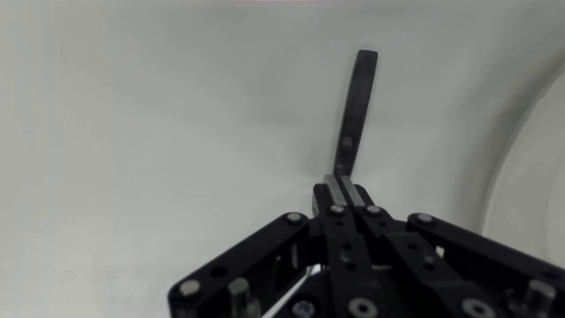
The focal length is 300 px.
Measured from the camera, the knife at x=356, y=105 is 16 cm away.
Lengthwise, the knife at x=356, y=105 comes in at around 7 cm.
